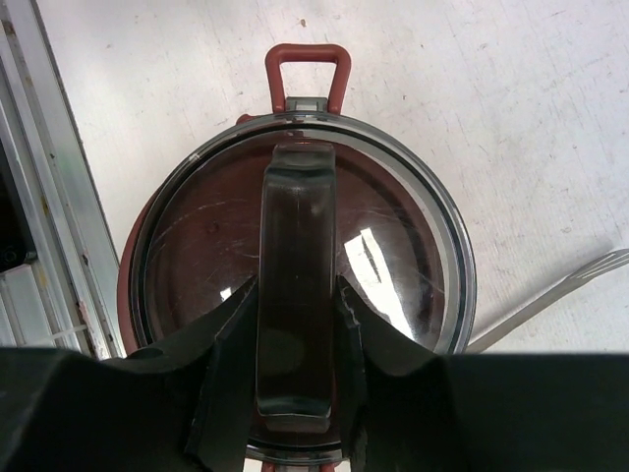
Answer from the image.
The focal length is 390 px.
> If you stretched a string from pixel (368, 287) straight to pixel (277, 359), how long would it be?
5.4 centimetres
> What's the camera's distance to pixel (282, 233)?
12.3 centimetres
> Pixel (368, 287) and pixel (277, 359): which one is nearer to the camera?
Pixel (277, 359)
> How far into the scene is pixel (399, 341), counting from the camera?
8.6 centimetres
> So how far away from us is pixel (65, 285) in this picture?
31.8 centimetres
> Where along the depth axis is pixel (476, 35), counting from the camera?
32.2 centimetres
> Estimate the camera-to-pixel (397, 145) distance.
16.1 centimetres
